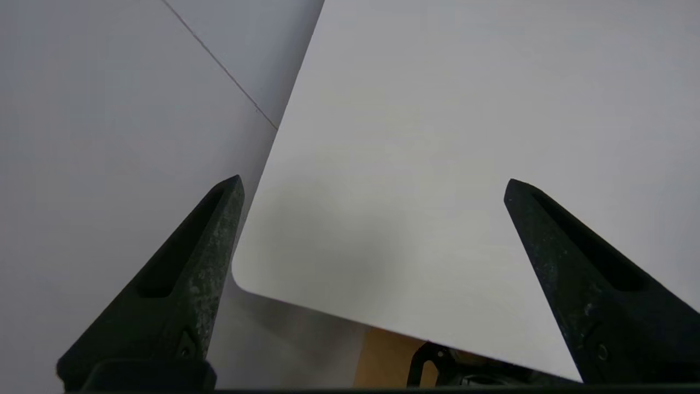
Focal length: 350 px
[request] For this image, is the camera closer to pixel x=642, y=330 or not, when compared with pixel x=663, y=135?
Options: No | Yes
[reply] Yes
[request] What distance separates pixel x=394, y=322 from the camera?
Options: 28.3 cm | 15.7 cm
[reply] 28.3 cm
[request] the camera and pixel x=678, y=175 less than 20 cm apart?
Options: No | Yes
[reply] No
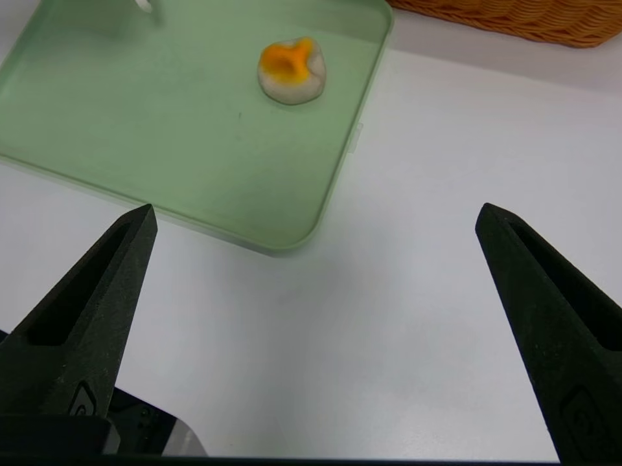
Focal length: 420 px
[request] For this image, is the camera closer to pixel x=589, y=406 or not, when compared with pixel x=43, y=129?
Options: Yes | No
[reply] Yes
[request] What distance separates pixel x=615, y=55 from the camera?
Options: 38.0 cm | 93.1 cm | 59.4 cm
[reply] 38.0 cm
[request] the camera and pixel x=549, y=87 less than 20 cm apart?
Options: No | Yes
[reply] No
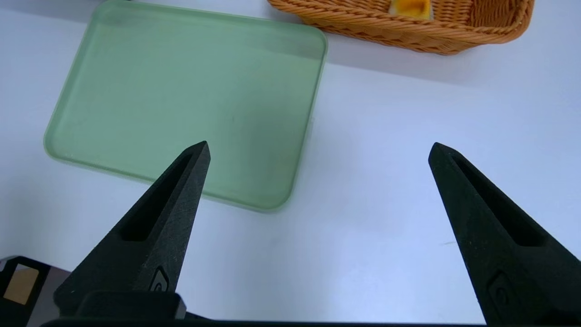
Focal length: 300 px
[request] For this image, is the camera closer to pixel x=466, y=238 or not, when compared with pixel x=511, y=291?
Options: Yes | No
[reply] No
[request] What distance separates pixel x=489, y=21 from the camera?
Options: 19.8 cm | 11.0 cm | 35.6 cm | 63.9 cm
[reply] 35.6 cm
[request] the camera and pixel x=355, y=145 less than 23 cm apart?
Options: No | Yes
[reply] No
